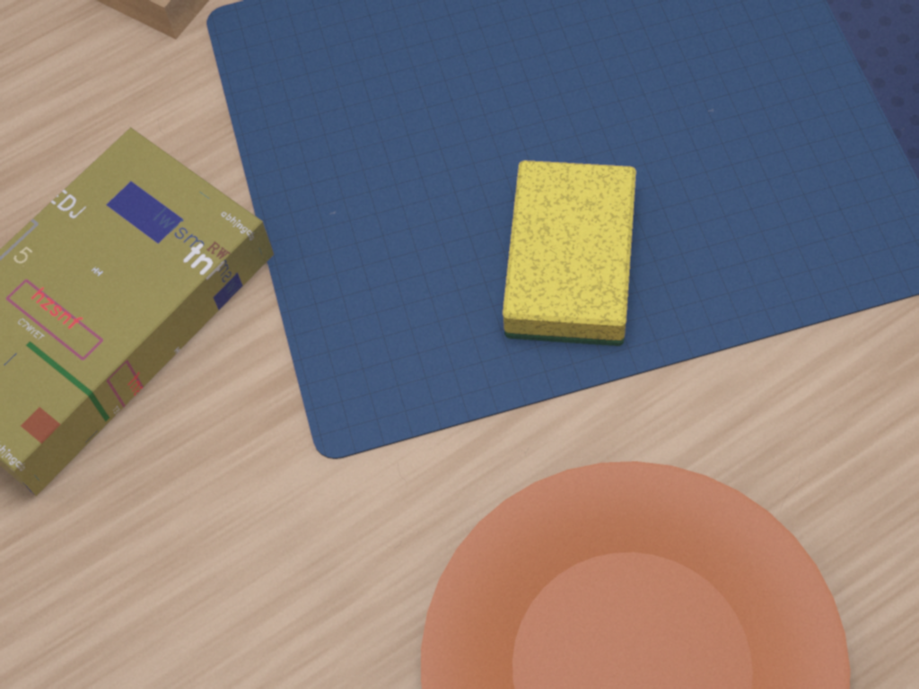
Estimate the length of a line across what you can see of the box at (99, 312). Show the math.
True span ≈ 10.5 cm
Edge pixels: (18, 232), (159, 371)
Apparent span = √((159 - 18)² + (371 - 232)²) = 198 px
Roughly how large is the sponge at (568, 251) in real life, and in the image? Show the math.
True span ≈ 9.9 cm
Edge pixels: (562, 342), (574, 163)
Apparent span = √((574 - 562)² + (342 - 163)²) = 179 px
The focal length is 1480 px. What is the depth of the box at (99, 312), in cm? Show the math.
Distance from the camera = focal length × true span / apparent span = 1480 × 10.5 / 198 = 78.5 cm
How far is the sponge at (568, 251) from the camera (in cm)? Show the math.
Distance from the camera = focal length × true span / apparent span = 1480 × 9.9 / 179 = 81.9 cm
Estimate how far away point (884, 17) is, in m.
2.001
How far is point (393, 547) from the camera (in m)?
0.730
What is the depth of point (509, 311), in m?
0.753
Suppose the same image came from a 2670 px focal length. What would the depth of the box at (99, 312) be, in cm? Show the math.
Distance from the camera = focal length × true span / apparent span = 2670 × 10.5 / 198 = 141.6 cm
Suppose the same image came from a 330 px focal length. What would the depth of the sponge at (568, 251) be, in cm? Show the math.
Distance from the camera = focal length × true span / apparent span = 330 × 9.9 / 179 = 18.3 cm
